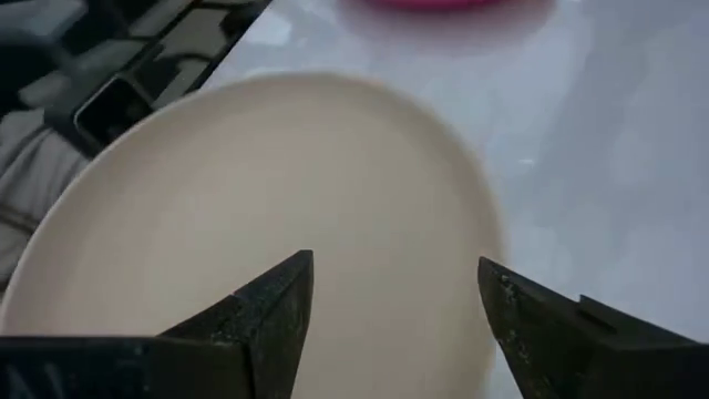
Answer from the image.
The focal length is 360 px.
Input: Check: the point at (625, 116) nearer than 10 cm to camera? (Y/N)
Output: N
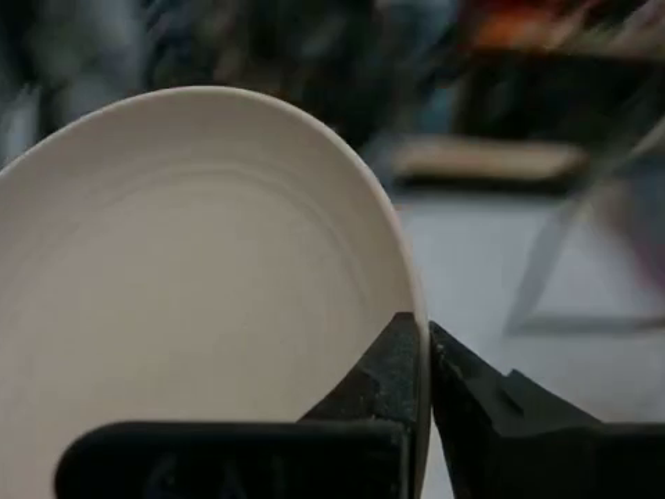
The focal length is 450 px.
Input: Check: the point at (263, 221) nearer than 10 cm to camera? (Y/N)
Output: N
